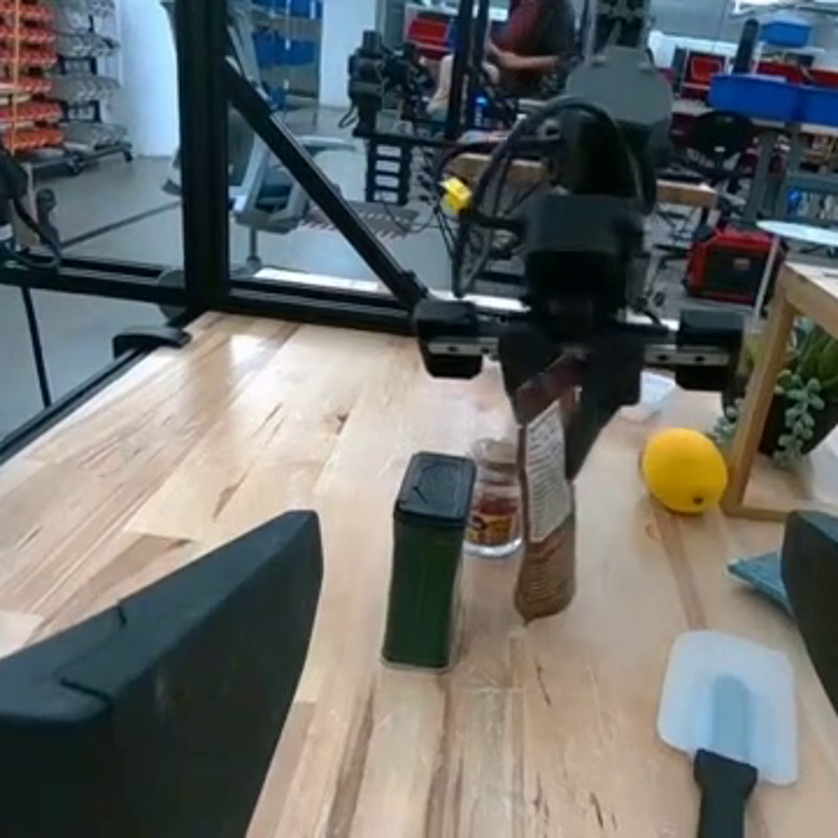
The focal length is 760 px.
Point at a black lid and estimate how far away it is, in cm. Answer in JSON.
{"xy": [434, 499], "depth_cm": 32.1}
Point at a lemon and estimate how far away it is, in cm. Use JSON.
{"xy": [683, 464], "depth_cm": 48.2}
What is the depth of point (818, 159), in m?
4.425
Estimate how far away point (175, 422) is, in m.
0.525
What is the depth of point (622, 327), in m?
0.408
